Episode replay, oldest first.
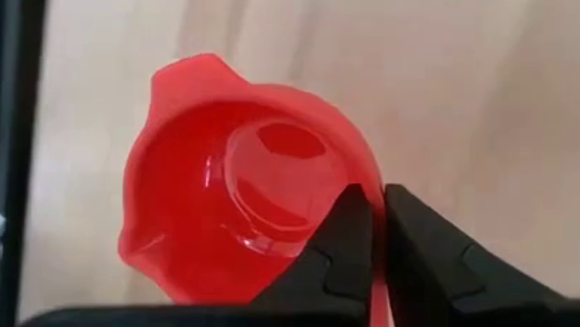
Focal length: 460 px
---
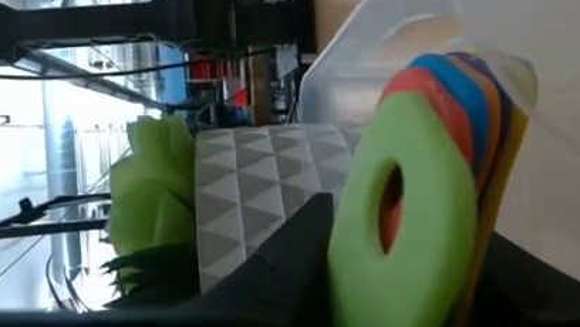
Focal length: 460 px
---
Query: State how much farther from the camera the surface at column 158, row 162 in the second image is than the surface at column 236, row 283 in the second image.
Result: by 153 millimetres
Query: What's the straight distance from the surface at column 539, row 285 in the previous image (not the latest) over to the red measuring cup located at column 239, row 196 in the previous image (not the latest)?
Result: The distance is about 85 millimetres.
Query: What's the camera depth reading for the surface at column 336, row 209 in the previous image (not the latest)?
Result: Around 91 millimetres.
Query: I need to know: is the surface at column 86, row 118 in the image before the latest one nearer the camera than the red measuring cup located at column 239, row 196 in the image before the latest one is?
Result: no
